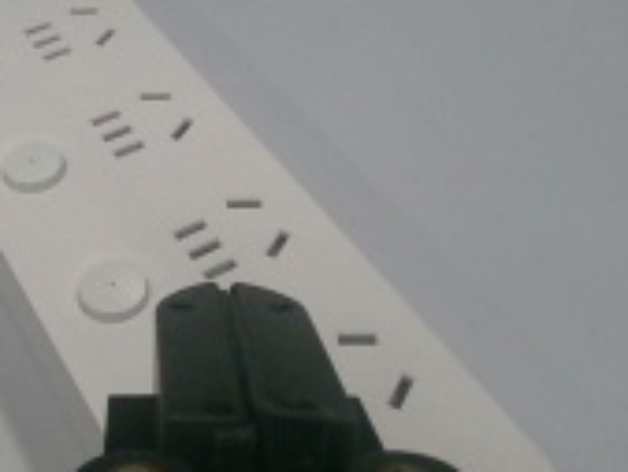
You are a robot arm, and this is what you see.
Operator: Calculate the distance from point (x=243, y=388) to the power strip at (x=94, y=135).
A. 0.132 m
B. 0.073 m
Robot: A
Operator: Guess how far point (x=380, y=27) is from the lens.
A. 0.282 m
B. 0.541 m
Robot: A
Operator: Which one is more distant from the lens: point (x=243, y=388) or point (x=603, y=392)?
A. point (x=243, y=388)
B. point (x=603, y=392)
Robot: B
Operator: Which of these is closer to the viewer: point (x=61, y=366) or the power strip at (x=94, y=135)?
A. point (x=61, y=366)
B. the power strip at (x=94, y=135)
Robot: A
